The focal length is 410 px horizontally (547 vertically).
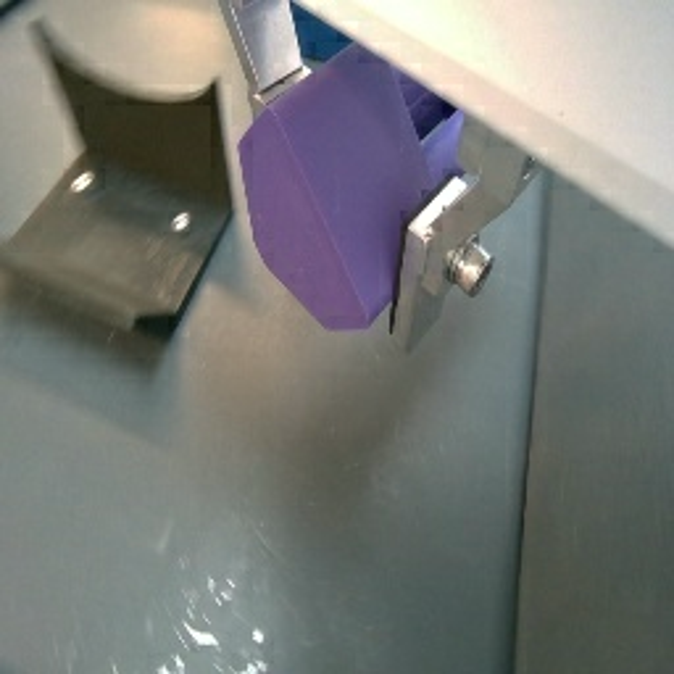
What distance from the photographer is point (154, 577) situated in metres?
0.19

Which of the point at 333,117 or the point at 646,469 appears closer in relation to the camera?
the point at 333,117

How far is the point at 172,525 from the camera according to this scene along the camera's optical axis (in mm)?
198

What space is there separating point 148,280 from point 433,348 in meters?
0.17

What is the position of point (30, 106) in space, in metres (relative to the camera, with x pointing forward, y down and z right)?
(0.326, -0.138, -0.239)

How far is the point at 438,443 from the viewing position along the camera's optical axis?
0.729 ft

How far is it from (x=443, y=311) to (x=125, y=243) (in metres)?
0.21

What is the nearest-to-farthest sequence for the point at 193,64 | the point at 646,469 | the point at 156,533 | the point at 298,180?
the point at 298,180
the point at 646,469
the point at 156,533
the point at 193,64

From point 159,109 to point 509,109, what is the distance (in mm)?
231

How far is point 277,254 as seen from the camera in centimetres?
14.7

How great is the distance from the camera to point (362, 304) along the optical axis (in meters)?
0.13

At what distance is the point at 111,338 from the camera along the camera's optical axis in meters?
0.24

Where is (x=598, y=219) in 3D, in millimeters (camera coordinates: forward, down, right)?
(255, -55, 169)

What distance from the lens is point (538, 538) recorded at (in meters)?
0.19

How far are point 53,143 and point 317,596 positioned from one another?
1.015 feet

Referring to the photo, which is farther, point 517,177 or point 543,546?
point 543,546

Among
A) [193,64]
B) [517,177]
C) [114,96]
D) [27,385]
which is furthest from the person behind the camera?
[193,64]

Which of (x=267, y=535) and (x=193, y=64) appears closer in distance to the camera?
(x=267, y=535)

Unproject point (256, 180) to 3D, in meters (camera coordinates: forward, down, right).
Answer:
(0.135, -0.039, -0.024)

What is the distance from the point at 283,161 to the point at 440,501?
5.97 inches

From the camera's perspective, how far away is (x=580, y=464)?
0.629 feet

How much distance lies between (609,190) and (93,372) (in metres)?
0.24

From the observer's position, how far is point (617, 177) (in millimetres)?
61
